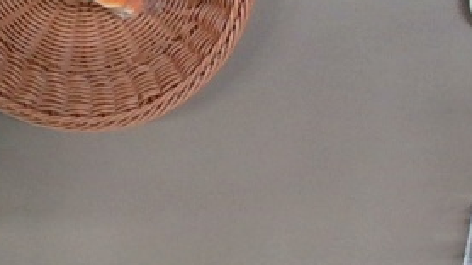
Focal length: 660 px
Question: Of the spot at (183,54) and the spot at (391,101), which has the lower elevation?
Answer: spot at (391,101)

